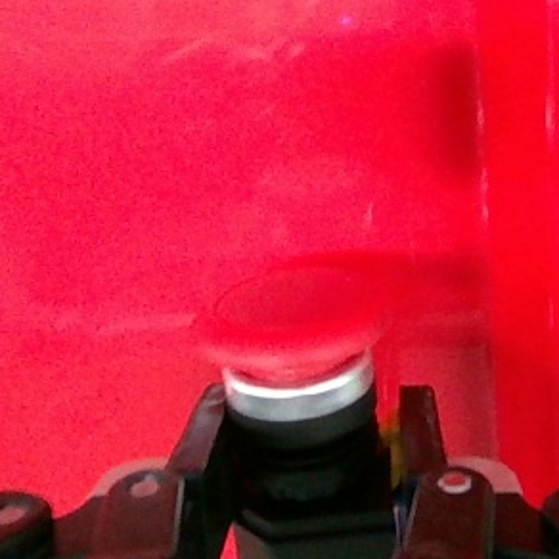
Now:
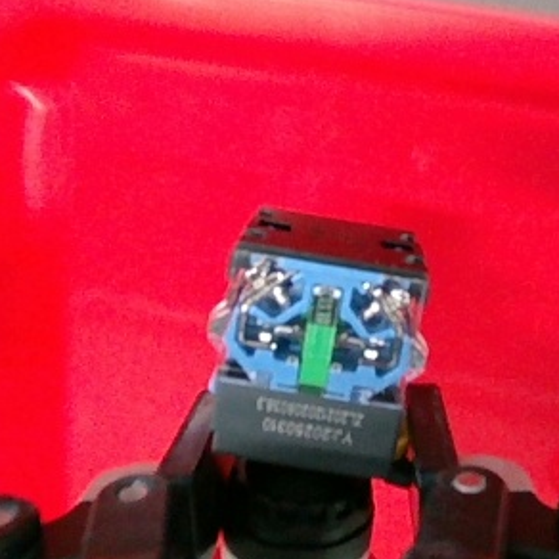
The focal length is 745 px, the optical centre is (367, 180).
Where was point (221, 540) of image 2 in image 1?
moved
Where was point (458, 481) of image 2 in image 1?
on the gripper
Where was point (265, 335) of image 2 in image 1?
moved
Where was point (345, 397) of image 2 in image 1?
moved
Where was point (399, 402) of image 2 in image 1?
moved
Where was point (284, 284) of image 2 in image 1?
moved
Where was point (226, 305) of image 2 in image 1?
moved
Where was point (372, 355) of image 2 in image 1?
moved
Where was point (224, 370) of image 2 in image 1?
moved
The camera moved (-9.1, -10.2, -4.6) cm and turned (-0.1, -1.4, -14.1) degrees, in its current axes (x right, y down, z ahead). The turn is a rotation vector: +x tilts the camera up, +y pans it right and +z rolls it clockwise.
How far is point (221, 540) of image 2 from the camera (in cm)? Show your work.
Match in image 1: it moved, so can't triangulate
Depth by eye ≈ 14.0 cm
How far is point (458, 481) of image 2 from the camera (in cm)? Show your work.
Match in image 1: it moves with the camera, so can't triangulate
Depth by eye ≈ 11.8 cm
